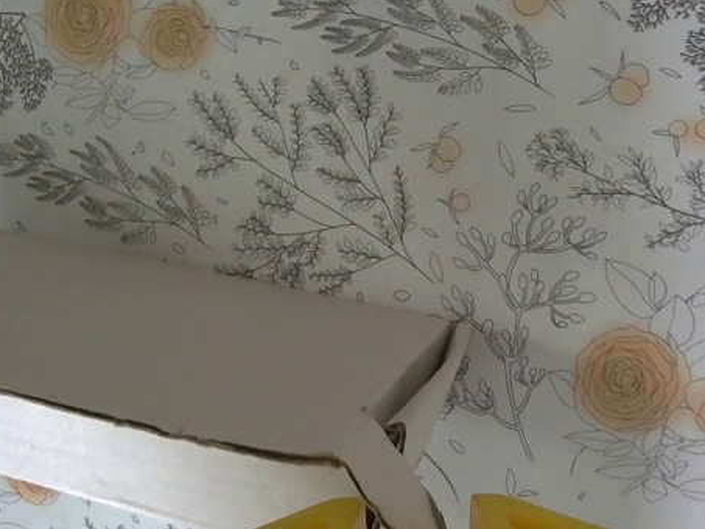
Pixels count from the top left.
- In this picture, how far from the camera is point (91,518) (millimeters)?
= 273
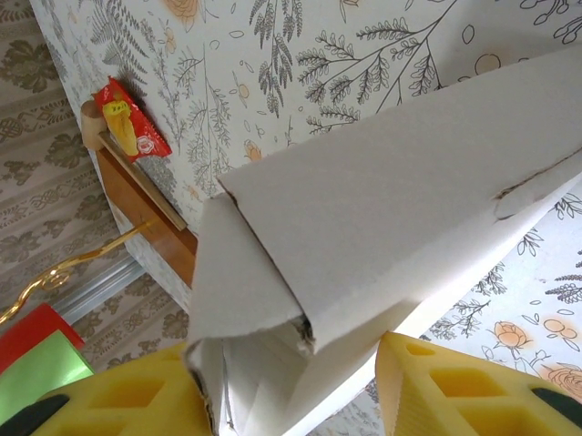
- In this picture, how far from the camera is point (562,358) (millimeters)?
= 180
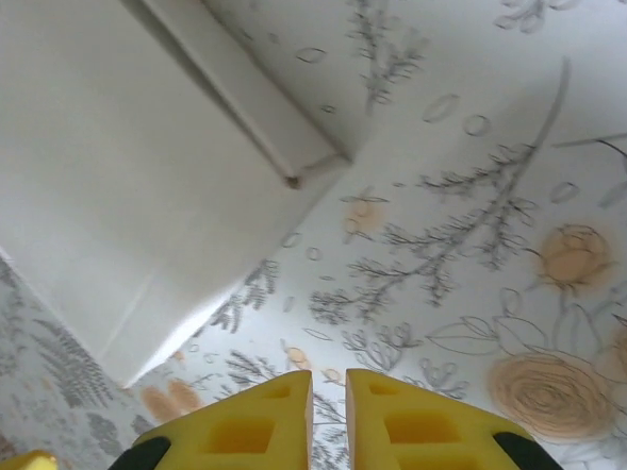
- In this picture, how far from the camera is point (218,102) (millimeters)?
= 124
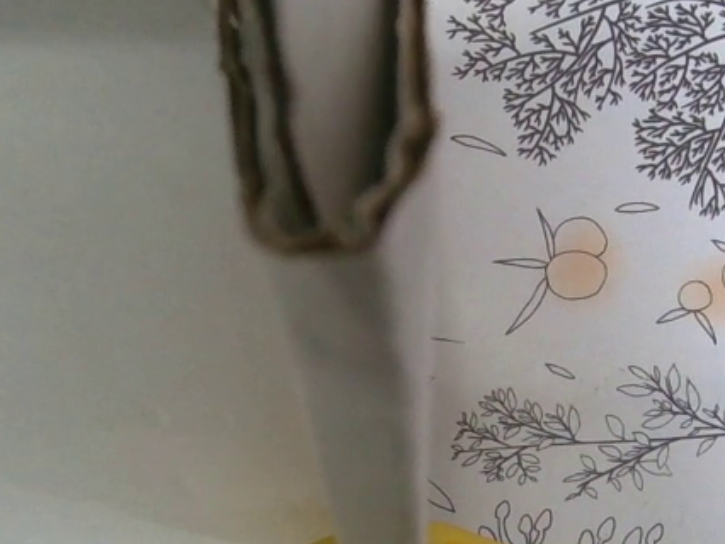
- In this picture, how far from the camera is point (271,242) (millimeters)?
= 105
